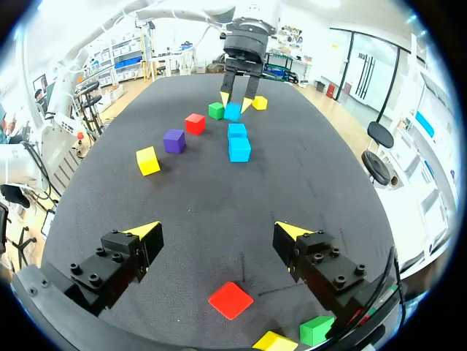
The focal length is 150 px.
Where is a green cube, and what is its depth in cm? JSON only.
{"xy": [216, 109], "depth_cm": 32.7}
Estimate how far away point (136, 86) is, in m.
2.893
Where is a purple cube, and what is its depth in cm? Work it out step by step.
Position in the image: (174, 138)
Endpoints: (174, 129), (174, 152)
Size in pixels = 152 - 129 = 23 px
Real size ≈ 4.0 cm
Depth = focal length * real size / size in pixels = 150 * 4.0 / 23 = 26.1 cm
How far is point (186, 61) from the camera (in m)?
2.677
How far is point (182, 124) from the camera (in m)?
0.329
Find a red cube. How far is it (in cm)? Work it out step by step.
Position in the image: (195, 122)
Endpoints: (185, 124), (205, 124)
Size in pixels = 205 - 185 = 20 px
Real size ≈ 4.0 cm
Depth = focal length * real size / size in pixels = 150 * 4.0 / 20 = 30.0 cm
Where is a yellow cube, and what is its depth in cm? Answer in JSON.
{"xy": [147, 157], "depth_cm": 21.2}
